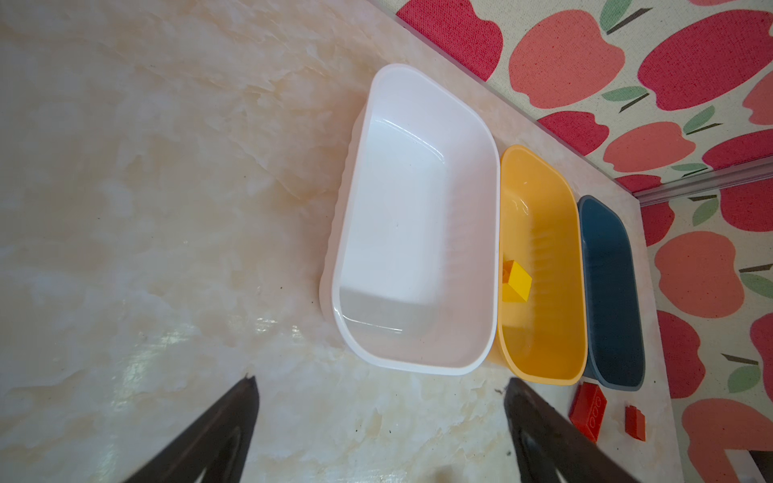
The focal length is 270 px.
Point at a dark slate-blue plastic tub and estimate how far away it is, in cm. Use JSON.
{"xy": [616, 344], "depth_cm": 42.1}
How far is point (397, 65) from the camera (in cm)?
24.2
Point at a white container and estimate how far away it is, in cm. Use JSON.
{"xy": [409, 285], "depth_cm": 28.4}
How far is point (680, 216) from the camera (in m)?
0.677
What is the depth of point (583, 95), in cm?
48.0
